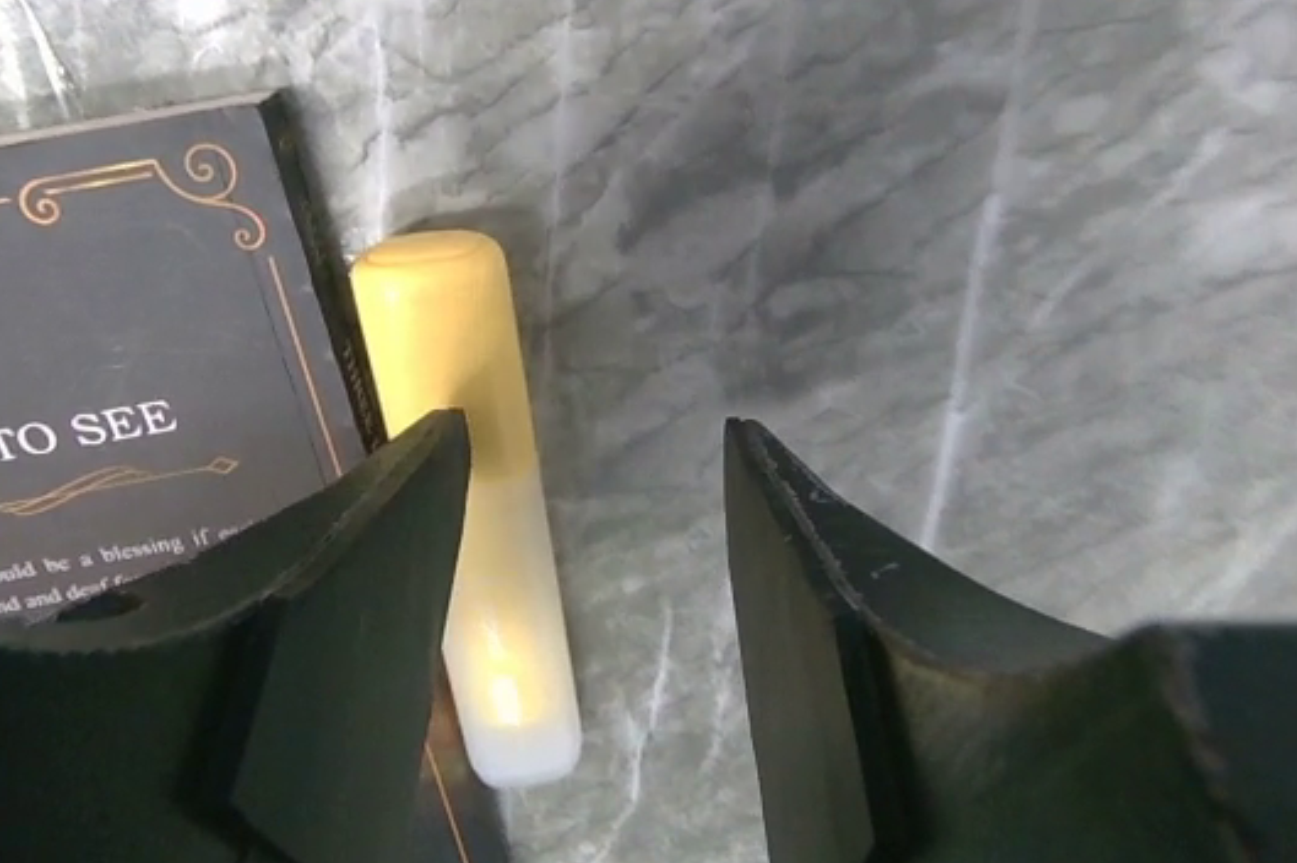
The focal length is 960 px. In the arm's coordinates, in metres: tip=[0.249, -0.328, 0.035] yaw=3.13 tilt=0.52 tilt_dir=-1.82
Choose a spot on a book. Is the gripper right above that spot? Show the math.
Book: pixel (109, 366)
Spot straight below the gripper: (582, 370)
Gap right in the image ≈ -0.077 m
Gap up in the image ≈ 0.007 m
Image right, in the arm's axes = (cos(yaw), sin(yaw)) = (cos(3.13), sin(3.13)) = (-1.000, 0.012)
Image up, in the arm's axes = (-sin(yaw), cos(yaw)) = (-0.012, -1.000)
Move = gap right × image right + gap up × image up = -0.077 × (-1.000, 0.012) + 0.007 × (-0.012, -1.000) = (0.077, -0.008) m
Target = tip + move = (0.249, -0.328) + (0.077, -0.008) = (0.326, -0.336) m
Length of the move = √(0.077² + (-0.008)²) = 0.077 m
Lined up (within 0.02 m)? 0.077 ≥ 0.02, so no
